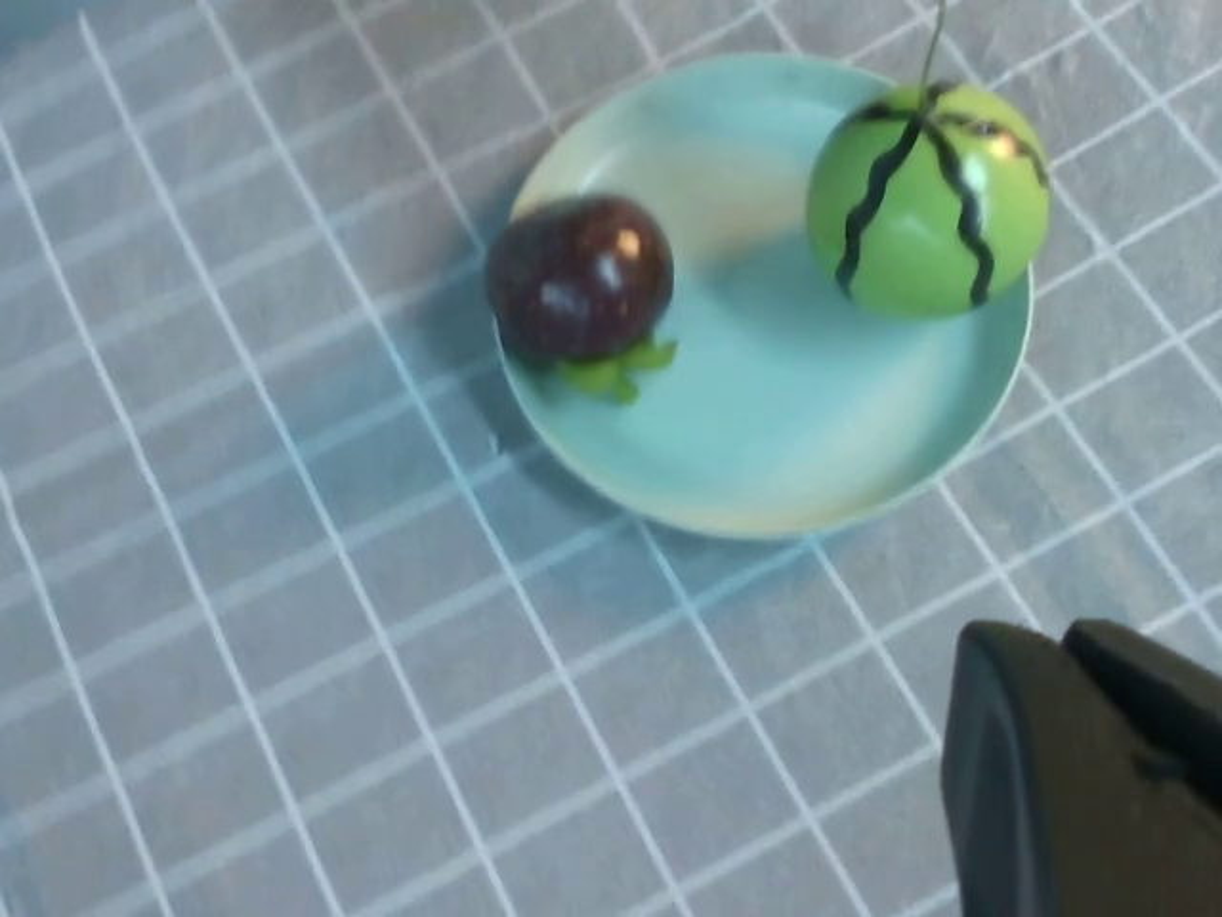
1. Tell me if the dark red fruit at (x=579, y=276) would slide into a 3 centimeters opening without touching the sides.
No
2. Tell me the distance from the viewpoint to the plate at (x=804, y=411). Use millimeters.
430
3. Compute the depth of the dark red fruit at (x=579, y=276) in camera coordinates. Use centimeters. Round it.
41
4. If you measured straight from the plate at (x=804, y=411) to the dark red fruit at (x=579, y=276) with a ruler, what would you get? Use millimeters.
98
